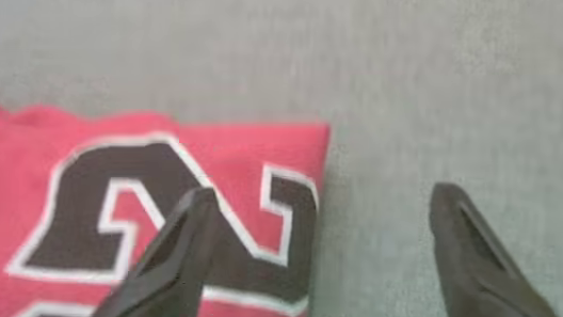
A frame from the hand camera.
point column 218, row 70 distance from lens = 21.5 cm.
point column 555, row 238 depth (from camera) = 14.8 cm.
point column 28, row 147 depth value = 15.6 cm.
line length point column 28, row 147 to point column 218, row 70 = 8.2 cm.
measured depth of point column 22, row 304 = 12.0 cm.
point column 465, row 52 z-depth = 19.9 cm.
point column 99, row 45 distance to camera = 24.1 cm.
